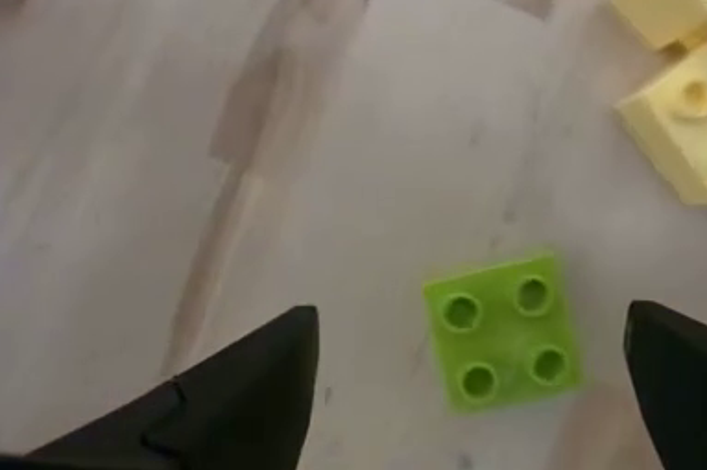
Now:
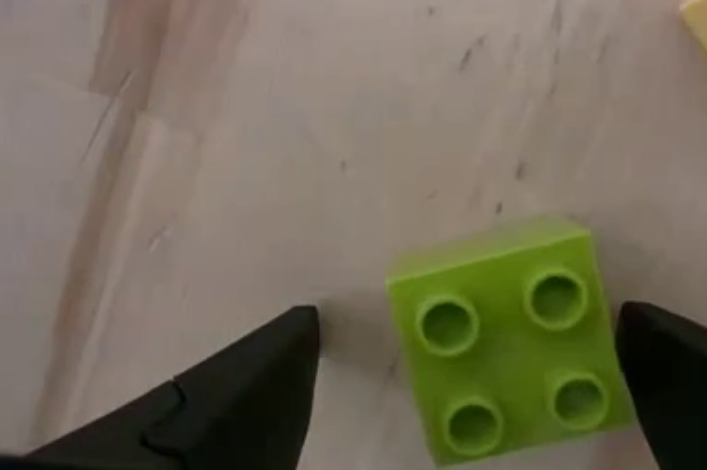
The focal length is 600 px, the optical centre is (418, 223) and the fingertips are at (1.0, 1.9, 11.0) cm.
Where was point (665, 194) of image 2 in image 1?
[608, 231]
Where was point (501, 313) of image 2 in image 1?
[497, 304]
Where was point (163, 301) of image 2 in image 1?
[255, 301]
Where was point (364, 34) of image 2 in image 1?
[404, 121]
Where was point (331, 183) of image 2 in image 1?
[378, 222]
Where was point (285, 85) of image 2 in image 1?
[348, 154]
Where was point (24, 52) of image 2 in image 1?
[167, 128]
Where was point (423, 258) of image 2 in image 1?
[445, 270]
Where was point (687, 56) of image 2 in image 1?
[619, 138]
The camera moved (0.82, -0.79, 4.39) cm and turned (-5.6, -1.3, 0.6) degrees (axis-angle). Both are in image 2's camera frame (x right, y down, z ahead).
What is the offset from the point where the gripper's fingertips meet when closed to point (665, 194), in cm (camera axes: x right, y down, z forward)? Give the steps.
Same point in image 1: (608, 231)
Lens distortion: small
Corrected for the turn = (608, 231) rotated by (5.6, 1.3, -0.6) degrees = (624, 170)
Shift in x = 624 - 665 = -41 px
Pixels from centre = 624 - 418 = 206 px
Depth = (focal length · move right - pixels from centre · move ahead) / shift = (600 · 0.82 - 206 · 4.39) / (-41) = (492 - 904.34) / (-41) = -412.34 / (-41) = 10.1 cm
Right of the camera = (x - centre x) · depth / focal length = (665 - 418) · 10.1 / 600 = 4.2 cm
Down from the camera = (y - centre y) · depth / focal length = (194 - 223) · 10.1 / 600 = -0.5 cm
From the fingertips = (right, down, depth) - fingertips = (4.2, -0.5, 10.1) - (1.0, 1.9, 11.0) = (3.2, -2.4, -0.9) cm
Would the fingertips close on that exact spot? no
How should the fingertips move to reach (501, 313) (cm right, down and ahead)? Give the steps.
Same point in image 1: (497, 304)
Lens distortion: small
Corrected for the turn = (497, 304) rotated by (5.6, 1.3, -0.6) degrees = (511, 244)
Shift in y = 244 - 313 = -69 px
Pixels from centre = 244 - 223 = 21 px
Depth = (focal length · move down - pixels from centre · move ahead) / shift = (600 · (-0.79) - 21 · 4.39) / (-69) = (-474 - 92.19) / (-69) = -566.19 / (-69) = 8.2 cm
Right of the camera = (x - centre x) · depth / focal length = (501 - 418) · 8.2 / 600 = 1.1 cm
Down from the camera = (y - centre y) · depth / focal length = (313 - 223) · 8.2 / 600 = 1.2 cm
From the fingertips = (right, down, depth) - fingertips = (1.1, 1.2, 8.2) - (1.0, 1.9, 11.0) = (0.1, -0.7, -2.8) cm
Would the fingertips close on that exact spot? maybe
